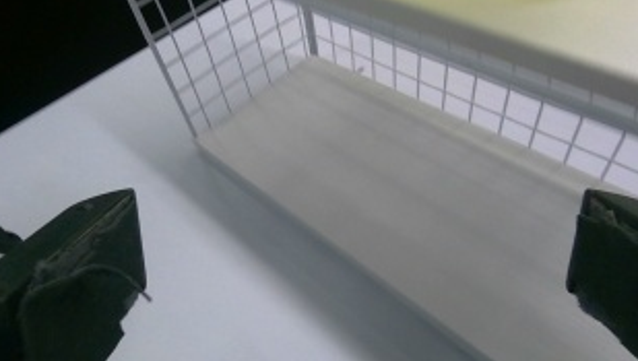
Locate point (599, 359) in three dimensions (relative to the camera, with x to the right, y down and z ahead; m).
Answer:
(0.146, 0.094, 0.234)

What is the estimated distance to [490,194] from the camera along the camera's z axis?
312 millimetres

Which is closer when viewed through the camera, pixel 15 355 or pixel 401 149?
pixel 15 355

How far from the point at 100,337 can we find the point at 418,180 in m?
0.279

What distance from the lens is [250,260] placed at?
1.060ft

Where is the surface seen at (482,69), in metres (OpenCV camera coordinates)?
(0.047, -0.032, 0.129)

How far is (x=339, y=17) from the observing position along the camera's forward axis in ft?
0.529

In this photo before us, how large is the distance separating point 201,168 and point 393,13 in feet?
0.928

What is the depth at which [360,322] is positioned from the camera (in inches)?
11.11

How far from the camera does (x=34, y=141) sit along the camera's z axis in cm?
45.1

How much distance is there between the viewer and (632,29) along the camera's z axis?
11.2 cm

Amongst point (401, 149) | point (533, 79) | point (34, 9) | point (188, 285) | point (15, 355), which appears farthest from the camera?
point (34, 9)

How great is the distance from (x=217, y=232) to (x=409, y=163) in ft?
0.510

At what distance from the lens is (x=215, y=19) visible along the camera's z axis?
55.3 centimetres

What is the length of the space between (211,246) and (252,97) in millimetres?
155

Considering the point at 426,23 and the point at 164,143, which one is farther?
the point at 164,143

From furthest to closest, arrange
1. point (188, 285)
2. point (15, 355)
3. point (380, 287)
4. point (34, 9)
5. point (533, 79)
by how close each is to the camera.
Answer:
point (34, 9)
point (188, 285)
point (380, 287)
point (533, 79)
point (15, 355)

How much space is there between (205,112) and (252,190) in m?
0.121

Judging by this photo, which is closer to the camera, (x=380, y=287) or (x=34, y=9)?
(x=380, y=287)

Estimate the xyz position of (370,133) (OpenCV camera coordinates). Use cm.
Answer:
(4.2, -3.9, 37.0)

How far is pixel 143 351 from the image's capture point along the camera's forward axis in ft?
0.954

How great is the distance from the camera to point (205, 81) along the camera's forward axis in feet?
1.549

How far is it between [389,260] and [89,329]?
234mm
